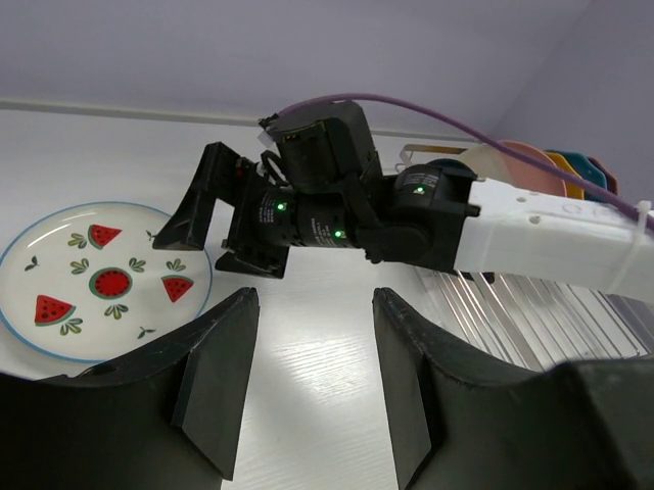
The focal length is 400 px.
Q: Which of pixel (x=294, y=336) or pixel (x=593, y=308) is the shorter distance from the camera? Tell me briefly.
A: Pixel (x=294, y=336).
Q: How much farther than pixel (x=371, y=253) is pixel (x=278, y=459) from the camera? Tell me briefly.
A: Approximately 6.2 cm.
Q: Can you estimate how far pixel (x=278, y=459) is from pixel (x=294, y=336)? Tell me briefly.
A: About 13.4 cm.
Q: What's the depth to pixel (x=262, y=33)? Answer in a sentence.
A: Pixel (x=262, y=33) sits about 62.2 cm away.
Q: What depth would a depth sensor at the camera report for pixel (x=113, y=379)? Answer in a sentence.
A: It's roughly 6.4 cm from the lens.
